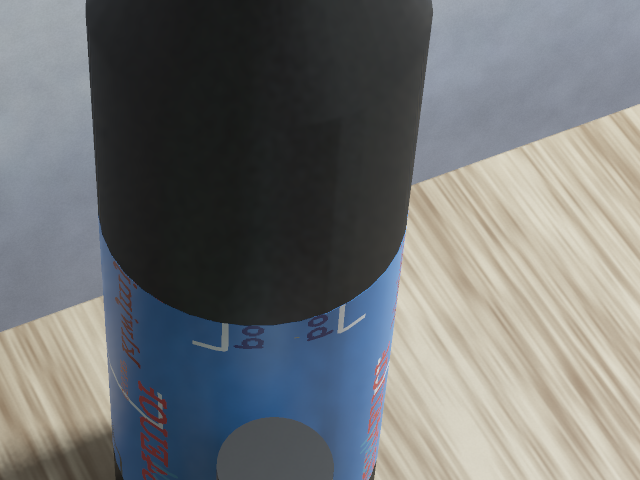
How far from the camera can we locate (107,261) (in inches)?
21.07

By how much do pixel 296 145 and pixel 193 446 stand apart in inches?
5.37

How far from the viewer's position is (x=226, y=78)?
0.450 m

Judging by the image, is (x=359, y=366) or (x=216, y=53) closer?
(x=216, y=53)

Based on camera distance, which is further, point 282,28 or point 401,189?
point 401,189

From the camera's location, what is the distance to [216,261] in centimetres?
49.4

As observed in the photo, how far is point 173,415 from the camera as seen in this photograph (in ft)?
1.823

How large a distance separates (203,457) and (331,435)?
0.127 ft

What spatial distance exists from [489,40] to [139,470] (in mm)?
313

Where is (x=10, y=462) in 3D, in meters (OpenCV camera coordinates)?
(-0.108, 0.078, 0.665)

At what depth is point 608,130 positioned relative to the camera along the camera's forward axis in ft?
2.563

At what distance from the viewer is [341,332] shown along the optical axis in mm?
529

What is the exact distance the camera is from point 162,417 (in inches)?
22.05

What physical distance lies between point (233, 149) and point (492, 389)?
0.260 meters

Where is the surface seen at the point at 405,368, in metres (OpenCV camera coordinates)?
(0.031, 0.047, 0.699)

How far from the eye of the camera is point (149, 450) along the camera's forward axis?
58.0 centimetres

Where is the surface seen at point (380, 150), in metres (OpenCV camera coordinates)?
(0.015, -0.023, 0.480)

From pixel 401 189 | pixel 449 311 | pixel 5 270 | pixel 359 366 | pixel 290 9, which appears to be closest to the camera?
pixel 290 9

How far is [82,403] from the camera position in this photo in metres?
0.682

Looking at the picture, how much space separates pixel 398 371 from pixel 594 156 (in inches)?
5.42

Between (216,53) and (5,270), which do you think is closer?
(216,53)

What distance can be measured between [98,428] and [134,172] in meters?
0.211

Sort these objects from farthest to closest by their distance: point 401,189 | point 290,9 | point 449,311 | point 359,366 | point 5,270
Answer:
point 5,270, point 449,311, point 359,366, point 401,189, point 290,9
